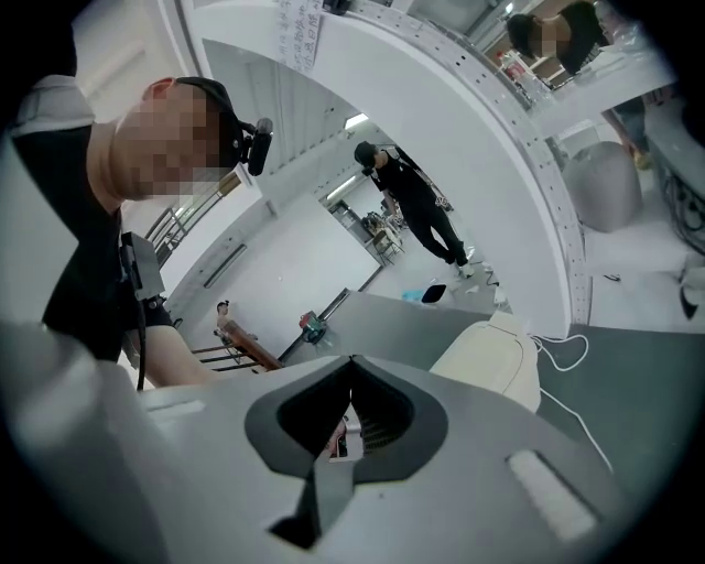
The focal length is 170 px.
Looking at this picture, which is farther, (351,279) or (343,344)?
(351,279)

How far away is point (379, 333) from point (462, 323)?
2.482 feet

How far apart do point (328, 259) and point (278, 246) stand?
3.706 ft

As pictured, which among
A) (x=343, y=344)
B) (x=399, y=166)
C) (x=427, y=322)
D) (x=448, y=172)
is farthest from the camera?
(x=343, y=344)

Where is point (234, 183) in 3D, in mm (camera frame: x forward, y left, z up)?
(2279, 2074, 1618)

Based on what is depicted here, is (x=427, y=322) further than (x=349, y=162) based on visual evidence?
No

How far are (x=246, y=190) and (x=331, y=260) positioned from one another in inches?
83.65

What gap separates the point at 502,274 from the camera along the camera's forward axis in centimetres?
44.1

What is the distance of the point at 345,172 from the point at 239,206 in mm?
2871

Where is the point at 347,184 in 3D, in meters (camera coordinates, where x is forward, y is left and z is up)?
(3.963, 0.172, 2.387)

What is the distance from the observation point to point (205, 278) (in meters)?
2.79

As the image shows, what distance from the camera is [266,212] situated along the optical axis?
3081 mm

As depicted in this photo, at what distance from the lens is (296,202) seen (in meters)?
3.45

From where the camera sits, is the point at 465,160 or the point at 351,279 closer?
the point at 465,160

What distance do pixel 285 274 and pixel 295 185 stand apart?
6.276ft

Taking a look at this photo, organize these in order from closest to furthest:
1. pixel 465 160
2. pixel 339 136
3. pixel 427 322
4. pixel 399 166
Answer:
pixel 465 160, pixel 427 322, pixel 399 166, pixel 339 136

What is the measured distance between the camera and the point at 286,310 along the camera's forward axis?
3349 millimetres

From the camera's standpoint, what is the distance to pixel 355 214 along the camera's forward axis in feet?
12.72

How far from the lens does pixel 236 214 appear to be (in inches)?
87.10

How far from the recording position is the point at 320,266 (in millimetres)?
3545

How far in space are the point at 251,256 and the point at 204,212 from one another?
1.28 meters

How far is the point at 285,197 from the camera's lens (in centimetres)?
326.7

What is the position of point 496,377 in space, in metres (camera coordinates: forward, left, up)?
(0.271, -0.318, -0.225)
